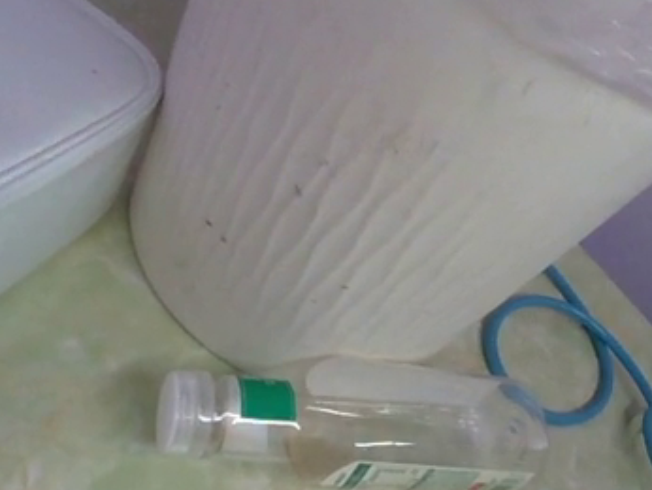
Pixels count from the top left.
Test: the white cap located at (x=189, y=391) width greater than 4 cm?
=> Nope
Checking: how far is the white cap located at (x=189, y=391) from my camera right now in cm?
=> 33.9
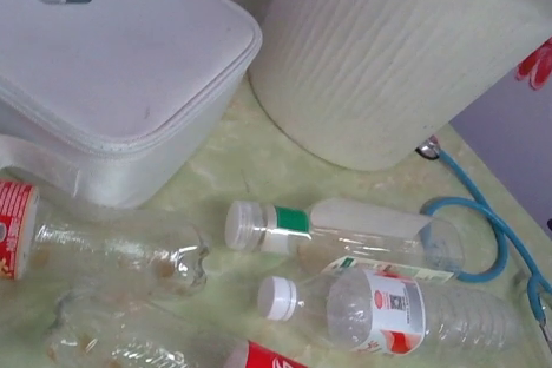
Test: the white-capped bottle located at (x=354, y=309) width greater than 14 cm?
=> Nope
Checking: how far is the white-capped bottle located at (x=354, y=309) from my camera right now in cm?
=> 34.0
